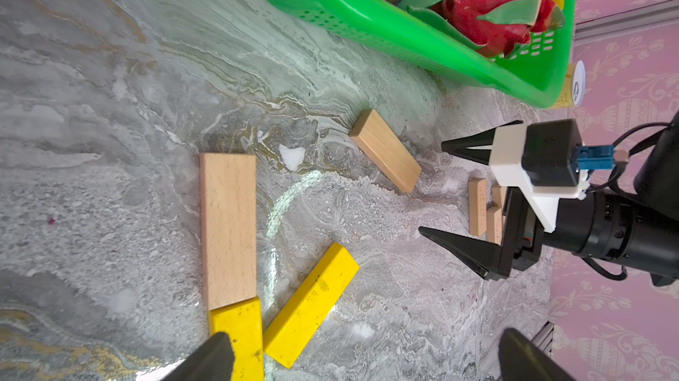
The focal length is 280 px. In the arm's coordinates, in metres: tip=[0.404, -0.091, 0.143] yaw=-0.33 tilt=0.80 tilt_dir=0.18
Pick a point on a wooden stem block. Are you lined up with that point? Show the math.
Wooden stem block: at (477, 185)
Spot straight below the gripper: (250, 254)
Offset right in the picture ≈ 0.306 m
Offset up in the picture ≈ 0.020 m
Picture right, in the arm's axes = (cos(yaw), sin(yaw)) = (cos(-0.33), sin(-0.33)) = (0.946, -0.324)
Picture up, in the arm's axes = (-sin(yaw), cos(yaw)) = (0.324, 0.946)
Move = offset right × picture right + offset up × picture up = 0.306 × (0.946, -0.324) + 0.020 × (0.324, 0.946) = (0.296, -0.080) m
New position = tip + move = (0.404, -0.091) + (0.296, -0.080) = (0.700, -0.171) m
Length of the move = √(0.296² + (-0.080)²) = 0.307 m
Lined up (within 0.02 m)? 0.307 ≥ 0.02, so no
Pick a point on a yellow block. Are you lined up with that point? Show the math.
Yellow block: at (302, 314)
Spot straight below the gripper: (250, 254)
Offset right in the picture ≈ 0.037 m
Offset up in the picture ≈ -0.054 m
Picture right, in the arm's axes = (cos(yaw), sin(yaw)) = (cos(-0.33), sin(-0.33)) = (0.946, -0.324)
Picture up, in the arm's axes = (-sin(yaw), cos(yaw)) = (0.324, 0.946)
Move = offset right × picture right + offset up × picture up = 0.037 × (0.946, -0.324) + (-0.054) × (0.324, 0.946) = (0.018, -0.063) m
New position = tip + move = (0.404, -0.091) + (0.018, -0.063) = (0.422, -0.154) m
Length of the move = √(0.018² + (-0.063)²) = 0.066 m
Lined up (within 0.02 m)? 0.066 ≥ 0.02, so no
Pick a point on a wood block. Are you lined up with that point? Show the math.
Wood block: at (373, 135)
Spot straight below the gripper: (250, 254)
Offset right in the picture ≈ 0.110 m
Offset up in the picture ≈ 0.076 m
Picture right, in the arm's axes = (cos(yaw), sin(yaw)) = (cos(-0.33), sin(-0.33)) = (0.946, -0.324)
Picture up, in the arm's axes = (-sin(yaw), cos(yaw)) = (0.324, 0.946)
Move = offset right × picture right + offset up × picture up = 0.110 × (0.946, -0.324) + 0.076 × (0.324, 0.946) = (0.129, 0.036) m
New position = tip + move = (0.404, -0.091) + (0.129, 0.036) = (0.533, -0.055) m
Length of the move = √(0.129² + 0.036²) = 0.134 m
Lined up (within 0.02 m)? 0.134 ≥ 0.02, so no
